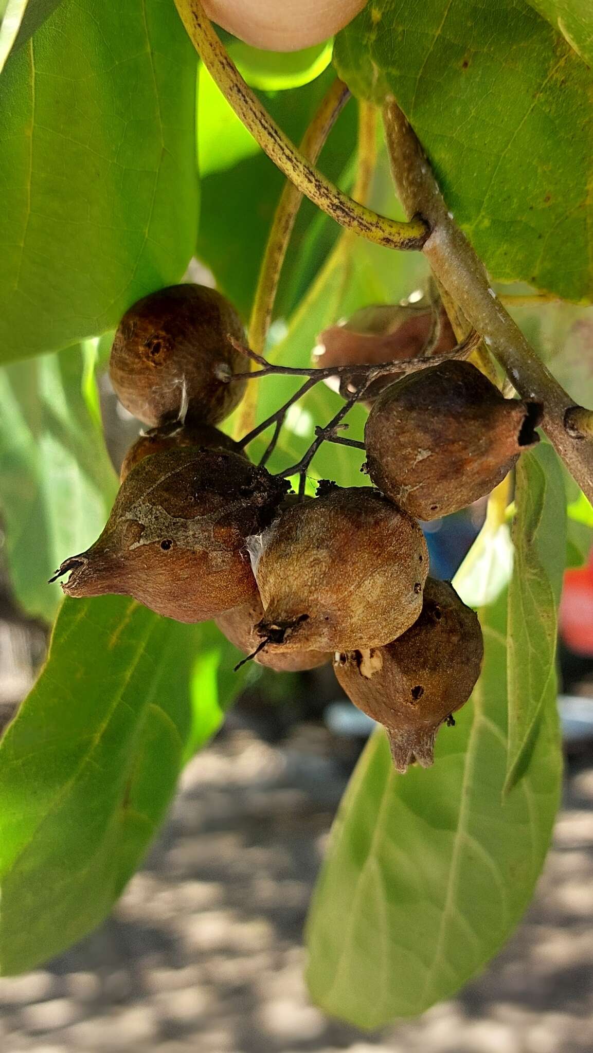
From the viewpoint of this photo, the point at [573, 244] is 19 cm away.
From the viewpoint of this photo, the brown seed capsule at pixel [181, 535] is 17 cm away.
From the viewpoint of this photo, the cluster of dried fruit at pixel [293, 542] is 17 cm away.
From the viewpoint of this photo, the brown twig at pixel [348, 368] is 17 cm away.
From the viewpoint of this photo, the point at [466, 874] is 26 cm away.
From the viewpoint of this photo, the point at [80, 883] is 23 cm away.
